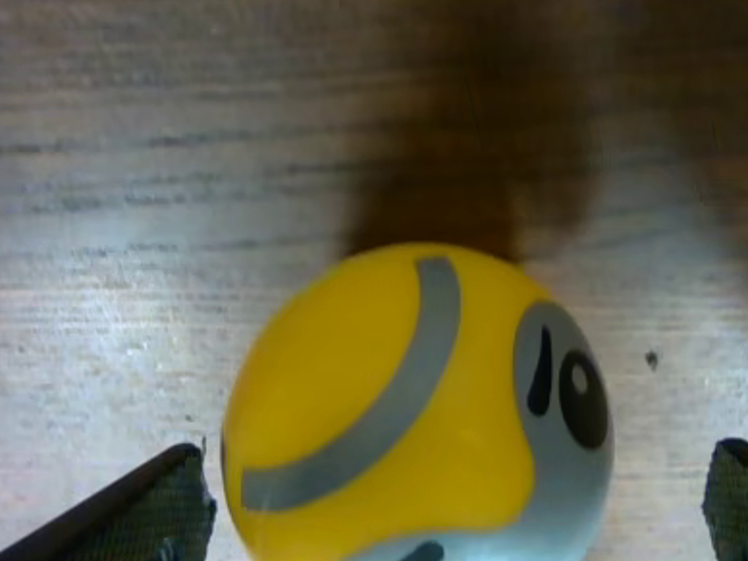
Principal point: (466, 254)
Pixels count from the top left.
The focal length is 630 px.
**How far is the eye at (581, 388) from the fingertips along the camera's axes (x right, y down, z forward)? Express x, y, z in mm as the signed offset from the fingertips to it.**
(16, -16, -13)

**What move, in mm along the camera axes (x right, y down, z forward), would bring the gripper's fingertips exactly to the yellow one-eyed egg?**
(-5, -14, -23)

